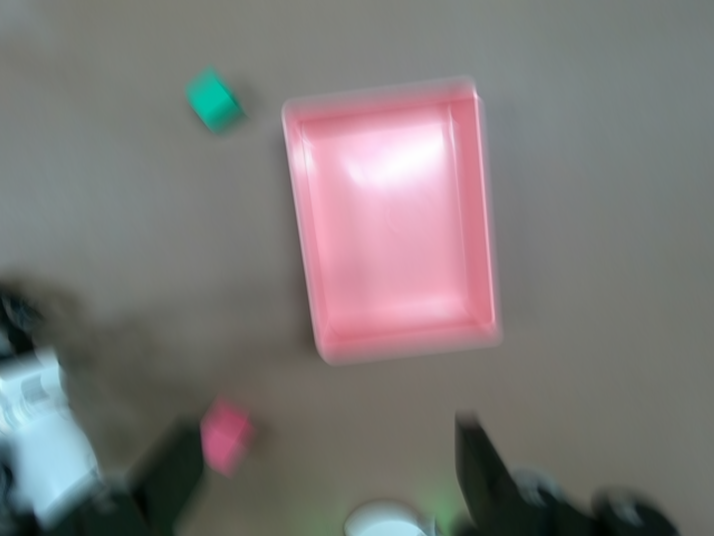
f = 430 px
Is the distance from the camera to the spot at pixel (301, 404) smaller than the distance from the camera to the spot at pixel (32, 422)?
No.
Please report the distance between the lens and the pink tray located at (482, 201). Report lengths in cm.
55.9
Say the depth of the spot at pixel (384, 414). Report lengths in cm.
70.2
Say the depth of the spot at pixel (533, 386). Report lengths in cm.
69.0
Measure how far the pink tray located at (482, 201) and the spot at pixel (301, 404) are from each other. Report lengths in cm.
42.2
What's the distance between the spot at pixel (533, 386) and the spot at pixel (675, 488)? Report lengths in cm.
31.2
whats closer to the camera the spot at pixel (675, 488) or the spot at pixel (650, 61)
spot at pixel (650, 61)
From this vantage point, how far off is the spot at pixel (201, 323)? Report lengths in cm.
67.7
